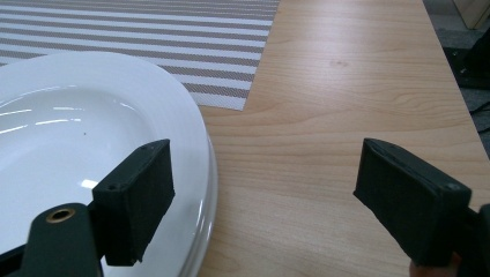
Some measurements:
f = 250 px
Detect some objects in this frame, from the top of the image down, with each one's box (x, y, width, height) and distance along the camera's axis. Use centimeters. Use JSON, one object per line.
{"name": "striped placemat", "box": [0, 0, 280, 110], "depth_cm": 27.2}
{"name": "white plate", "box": [0, 52, 217, 224], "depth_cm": 17.2}

